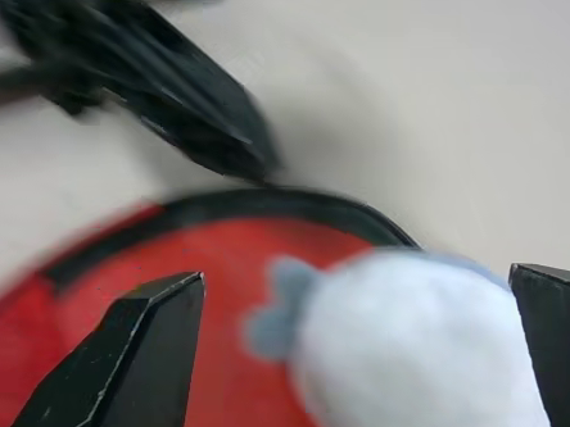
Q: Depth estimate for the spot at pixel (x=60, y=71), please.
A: 17.9 centimeters
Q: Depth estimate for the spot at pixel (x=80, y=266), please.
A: 21.5 centimeters
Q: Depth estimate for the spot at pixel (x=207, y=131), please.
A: 17.2 centimeters
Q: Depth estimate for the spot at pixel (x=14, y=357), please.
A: 18.6 centimeters
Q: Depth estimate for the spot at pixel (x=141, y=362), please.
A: 7.1 centimeters
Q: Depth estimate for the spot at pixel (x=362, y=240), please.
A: 23.7 centimeters
